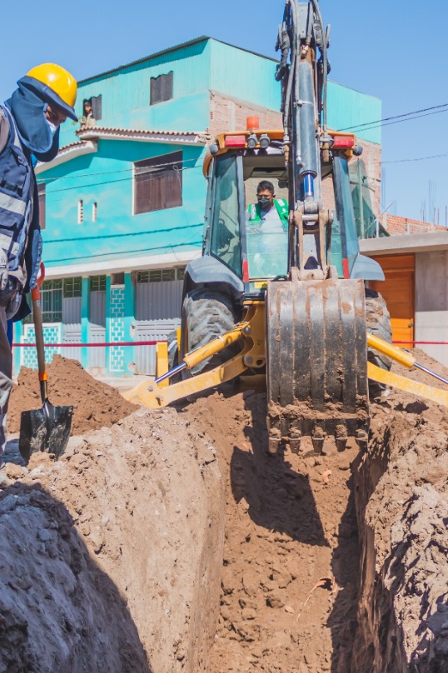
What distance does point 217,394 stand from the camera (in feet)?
19.4

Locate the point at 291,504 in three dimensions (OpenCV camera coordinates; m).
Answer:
(0.45, 1.12, 5.29)

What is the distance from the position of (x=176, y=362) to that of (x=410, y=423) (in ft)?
10.3

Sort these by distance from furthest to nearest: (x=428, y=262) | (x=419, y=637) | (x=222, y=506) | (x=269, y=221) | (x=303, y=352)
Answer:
(x=428, y=262) > (x=269, y=221) > (x=222, y=506) > (x=303, y=352) > (x=419, y=637)

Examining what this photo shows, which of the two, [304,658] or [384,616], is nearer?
[384,616]

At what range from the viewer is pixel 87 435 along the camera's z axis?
4283 mm

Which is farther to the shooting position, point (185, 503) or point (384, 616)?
point (185, 503)

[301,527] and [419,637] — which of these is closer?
[419,637]

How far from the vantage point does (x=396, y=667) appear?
114 inches

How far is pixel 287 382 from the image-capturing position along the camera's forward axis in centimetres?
404

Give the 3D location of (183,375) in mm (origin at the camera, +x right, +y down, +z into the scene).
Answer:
(-374, 354, 7114)

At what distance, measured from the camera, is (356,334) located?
13.1 ft

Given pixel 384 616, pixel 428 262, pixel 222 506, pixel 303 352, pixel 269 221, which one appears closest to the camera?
pixel 384 616

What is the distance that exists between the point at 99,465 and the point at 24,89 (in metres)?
2.59

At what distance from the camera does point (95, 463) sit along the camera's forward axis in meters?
3.66

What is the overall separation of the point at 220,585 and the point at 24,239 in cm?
245

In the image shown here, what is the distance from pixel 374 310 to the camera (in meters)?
6.19

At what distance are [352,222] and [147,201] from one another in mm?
15405

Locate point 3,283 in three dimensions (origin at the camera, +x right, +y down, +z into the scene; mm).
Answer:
(-1291, -310, 4511)

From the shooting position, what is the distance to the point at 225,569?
495 centimetres

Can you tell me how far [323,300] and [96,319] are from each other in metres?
19.2

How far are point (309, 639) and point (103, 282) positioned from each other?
19.0m

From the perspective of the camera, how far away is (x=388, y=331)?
6.23 meters
